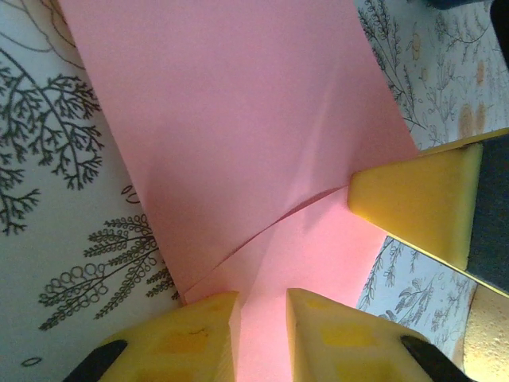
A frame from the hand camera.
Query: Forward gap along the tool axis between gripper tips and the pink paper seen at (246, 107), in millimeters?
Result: 24 millimeters
